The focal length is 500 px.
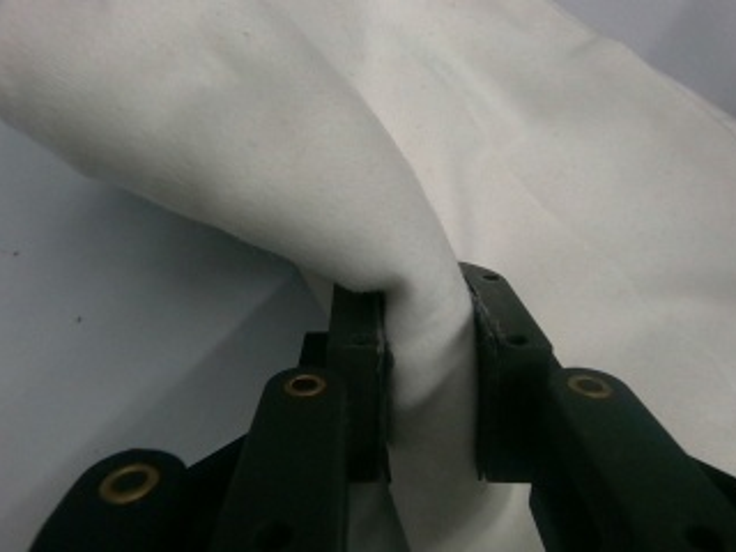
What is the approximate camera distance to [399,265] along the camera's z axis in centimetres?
8.0

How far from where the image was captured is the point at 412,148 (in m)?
0.10

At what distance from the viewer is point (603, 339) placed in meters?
0.10

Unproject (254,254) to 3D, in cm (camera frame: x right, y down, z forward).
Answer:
(-2.7, -0.5, 12.1)

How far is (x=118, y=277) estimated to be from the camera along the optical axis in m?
0.11

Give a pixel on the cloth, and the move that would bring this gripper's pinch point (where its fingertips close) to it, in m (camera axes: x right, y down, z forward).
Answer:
(426, 346), offset (-0.001, 0.004, -0.033)

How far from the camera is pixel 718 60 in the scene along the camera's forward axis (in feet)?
0.66

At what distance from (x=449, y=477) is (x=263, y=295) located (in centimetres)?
6.0

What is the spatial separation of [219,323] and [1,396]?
4.3 cm

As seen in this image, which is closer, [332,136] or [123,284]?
[332,136]

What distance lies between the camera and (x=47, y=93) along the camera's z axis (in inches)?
2.65

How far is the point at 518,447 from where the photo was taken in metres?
0.07

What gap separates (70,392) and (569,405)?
0.307 feet

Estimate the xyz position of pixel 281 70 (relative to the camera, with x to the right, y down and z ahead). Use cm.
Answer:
(-1.3, -3.2, 7.8)

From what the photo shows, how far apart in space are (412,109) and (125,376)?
0.270ft

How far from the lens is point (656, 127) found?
4.45 inches
